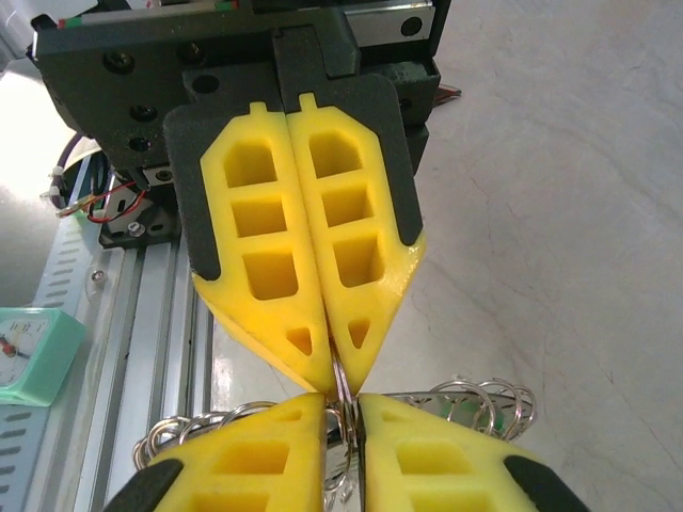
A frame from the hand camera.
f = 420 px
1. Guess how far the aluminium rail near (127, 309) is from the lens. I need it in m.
0.325 metres.
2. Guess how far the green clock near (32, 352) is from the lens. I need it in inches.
10.8 inches.
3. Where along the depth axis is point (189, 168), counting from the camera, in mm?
88 millimetres.
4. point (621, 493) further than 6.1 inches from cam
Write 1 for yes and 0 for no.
1
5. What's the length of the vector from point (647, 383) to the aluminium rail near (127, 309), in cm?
36.2 centimetres.
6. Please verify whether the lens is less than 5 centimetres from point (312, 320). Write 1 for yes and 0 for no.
0
